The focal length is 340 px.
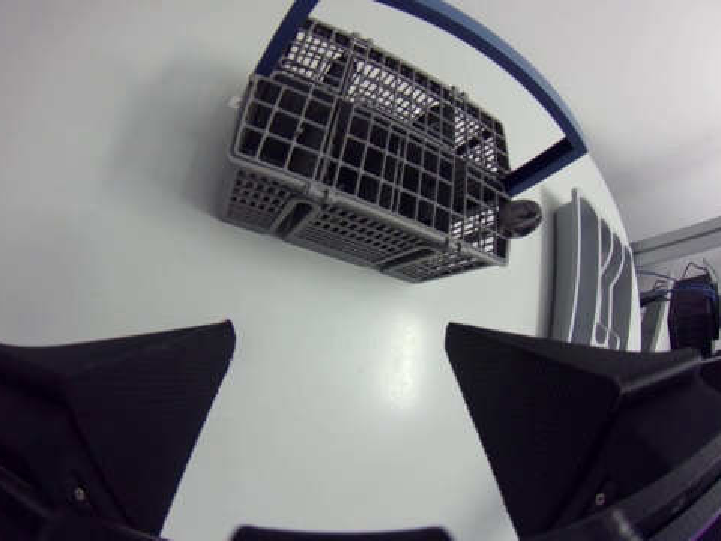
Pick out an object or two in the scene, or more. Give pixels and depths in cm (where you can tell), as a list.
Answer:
- grey drawer organizer (580, 286)
- grey cutlery basket (370, 166): 22.0 cm

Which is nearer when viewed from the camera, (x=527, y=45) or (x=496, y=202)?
(x=496, y=202)

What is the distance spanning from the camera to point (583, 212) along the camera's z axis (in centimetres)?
50.5

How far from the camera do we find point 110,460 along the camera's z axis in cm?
4.2

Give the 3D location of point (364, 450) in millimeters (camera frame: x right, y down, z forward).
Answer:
(6, 174, 298)

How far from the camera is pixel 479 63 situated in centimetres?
51.1

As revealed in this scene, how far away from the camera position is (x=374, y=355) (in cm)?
31.9

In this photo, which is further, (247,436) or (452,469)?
(452,469)

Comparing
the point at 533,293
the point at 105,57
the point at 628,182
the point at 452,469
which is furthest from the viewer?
the point at 628,182

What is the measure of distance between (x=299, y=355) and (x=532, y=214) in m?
0.223

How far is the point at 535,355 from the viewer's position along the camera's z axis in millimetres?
65

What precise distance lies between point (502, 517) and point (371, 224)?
18.19 inches

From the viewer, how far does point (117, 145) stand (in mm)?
236

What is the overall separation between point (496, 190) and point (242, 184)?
0.202 m

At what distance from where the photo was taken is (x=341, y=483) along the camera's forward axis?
281 millimetres

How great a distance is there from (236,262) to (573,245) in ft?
1.520

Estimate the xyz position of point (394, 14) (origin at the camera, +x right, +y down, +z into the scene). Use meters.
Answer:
(0.062, -0.411, 0.436)

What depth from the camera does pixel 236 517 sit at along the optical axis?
9.10 inches
